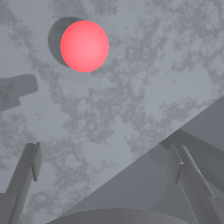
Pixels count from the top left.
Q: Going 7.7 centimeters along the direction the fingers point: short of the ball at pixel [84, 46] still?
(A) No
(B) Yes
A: (B)
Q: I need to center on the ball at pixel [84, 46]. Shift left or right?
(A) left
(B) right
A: (A)
